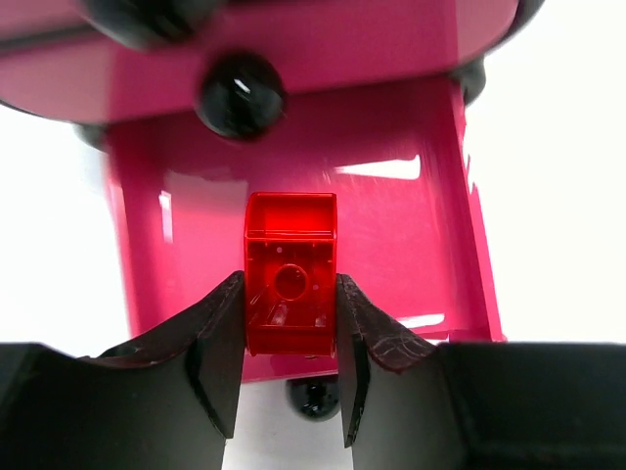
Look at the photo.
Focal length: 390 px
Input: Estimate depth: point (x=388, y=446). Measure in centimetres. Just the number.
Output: 6.2
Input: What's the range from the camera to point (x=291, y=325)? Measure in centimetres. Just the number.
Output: 12.9
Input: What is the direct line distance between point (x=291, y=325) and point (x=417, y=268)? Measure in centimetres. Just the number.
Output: 9.6
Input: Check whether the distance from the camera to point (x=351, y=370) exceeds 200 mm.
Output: no
